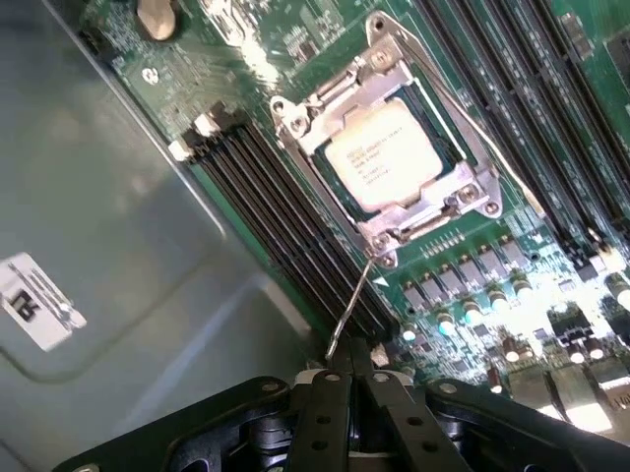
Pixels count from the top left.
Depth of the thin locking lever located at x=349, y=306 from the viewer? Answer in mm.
211 mm from the camera.
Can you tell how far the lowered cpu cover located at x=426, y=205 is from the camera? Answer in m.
Around 0.176 m.
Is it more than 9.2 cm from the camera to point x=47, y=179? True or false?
True.
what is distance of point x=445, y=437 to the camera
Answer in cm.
Somewhere near 7.7 cm.
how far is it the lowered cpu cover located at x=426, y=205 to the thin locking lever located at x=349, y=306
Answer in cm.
7.0 cm
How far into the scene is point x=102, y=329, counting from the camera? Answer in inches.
Its depth is about 5.2 in.
